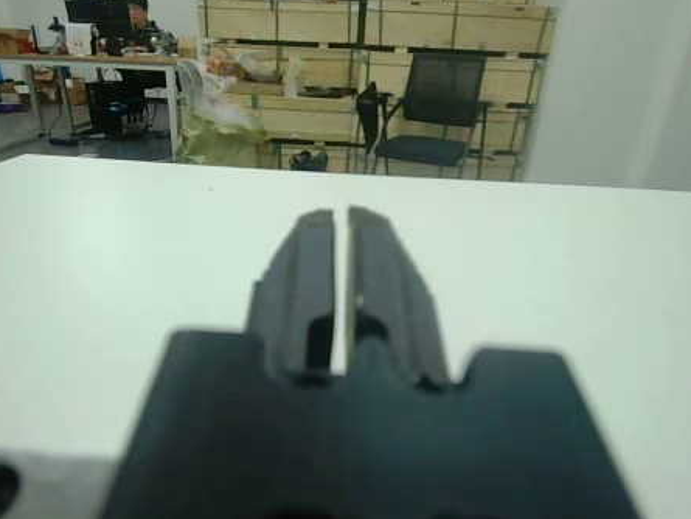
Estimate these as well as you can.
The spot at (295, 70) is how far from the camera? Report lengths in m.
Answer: around 3.28 m
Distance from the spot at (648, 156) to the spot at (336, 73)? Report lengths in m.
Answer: around 2.04 m
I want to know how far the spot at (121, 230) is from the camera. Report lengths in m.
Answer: around 0.41 m
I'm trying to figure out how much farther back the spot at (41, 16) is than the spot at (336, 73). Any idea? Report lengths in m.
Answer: around 0.99 m
